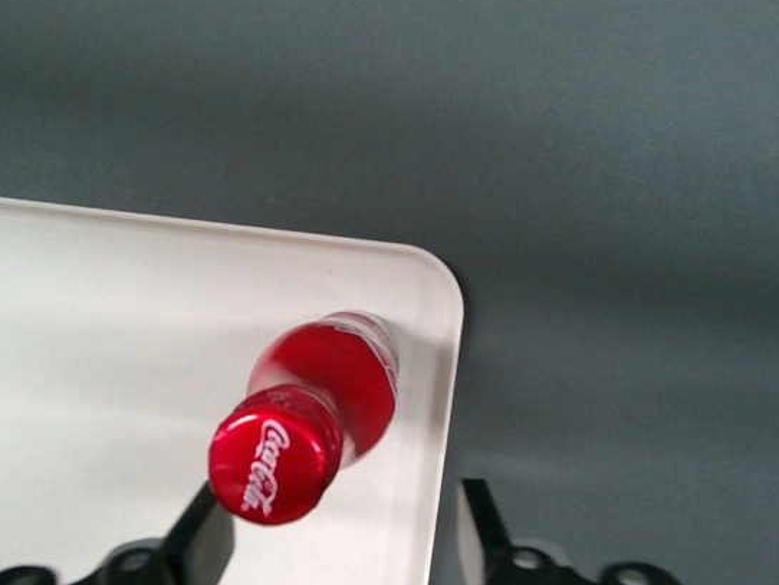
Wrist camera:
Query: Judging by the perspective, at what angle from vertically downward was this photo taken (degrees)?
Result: 1 degree
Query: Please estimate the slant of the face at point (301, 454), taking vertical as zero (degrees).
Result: 81 degrees
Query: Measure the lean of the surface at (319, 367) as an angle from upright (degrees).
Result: 24 degrees
